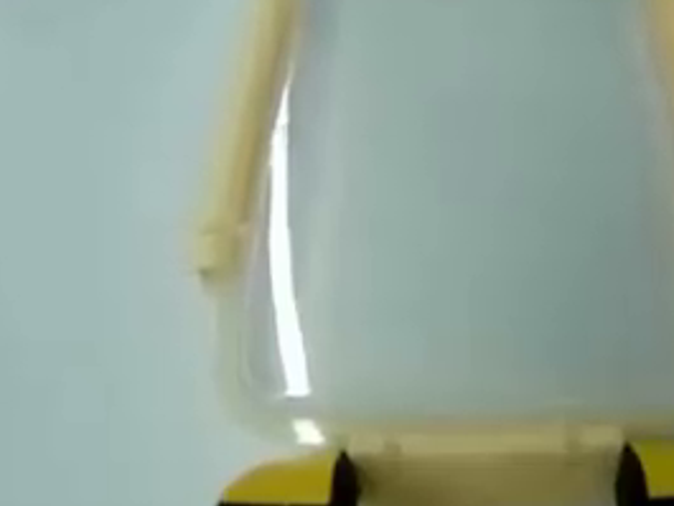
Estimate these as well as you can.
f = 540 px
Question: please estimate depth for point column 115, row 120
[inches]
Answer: around 7.8 in

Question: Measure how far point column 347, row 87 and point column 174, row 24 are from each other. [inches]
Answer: around 3.8 in

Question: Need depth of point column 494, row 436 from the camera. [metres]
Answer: around 0.113 m

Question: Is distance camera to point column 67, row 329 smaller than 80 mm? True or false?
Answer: false

